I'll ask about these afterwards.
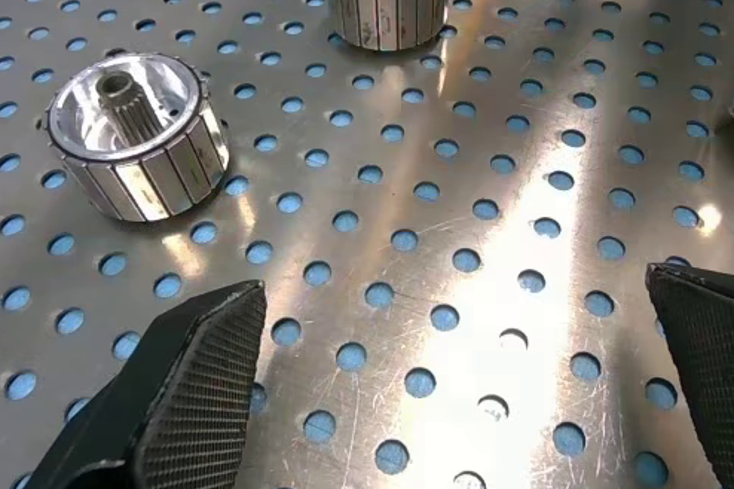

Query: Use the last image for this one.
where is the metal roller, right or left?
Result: Left
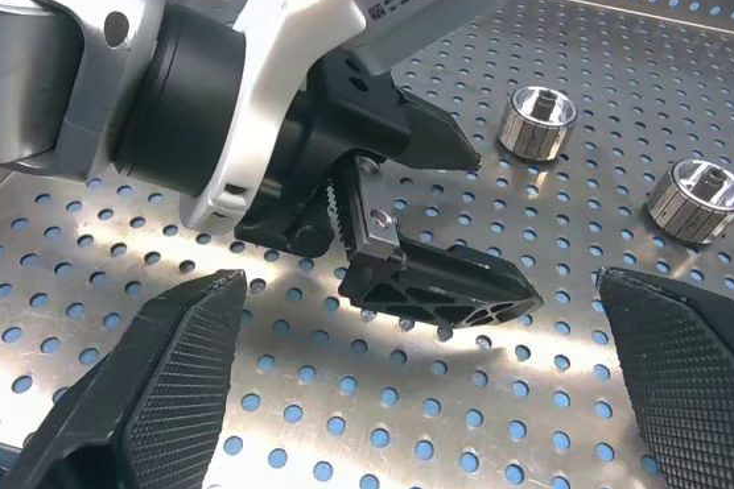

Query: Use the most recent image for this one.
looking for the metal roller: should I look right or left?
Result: Right
